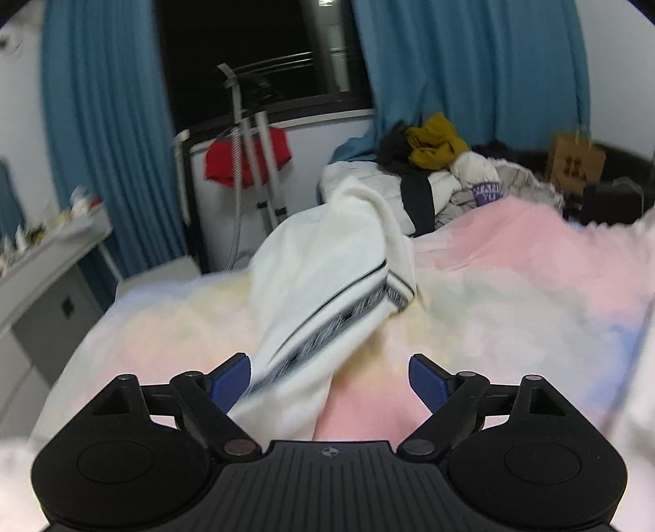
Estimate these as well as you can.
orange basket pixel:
Not visible.
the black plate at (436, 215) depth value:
Not in the image.
